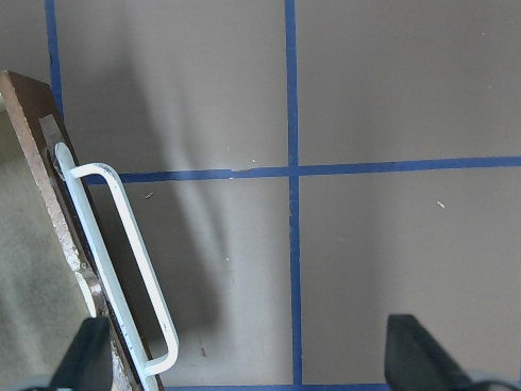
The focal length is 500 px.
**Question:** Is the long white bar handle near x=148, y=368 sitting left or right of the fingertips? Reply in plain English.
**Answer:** Relative to the end effector, the long white bar handle falls on the left.

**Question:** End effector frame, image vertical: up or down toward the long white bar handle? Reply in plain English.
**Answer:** In the camera picture, the jaws need to travel toward the long white bar handle by going down.

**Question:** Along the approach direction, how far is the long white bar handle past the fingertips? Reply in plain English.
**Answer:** Ignoring sideways offset, the long white bar handle is ahead of the fingertips along the tool axis by 20.0 cm.

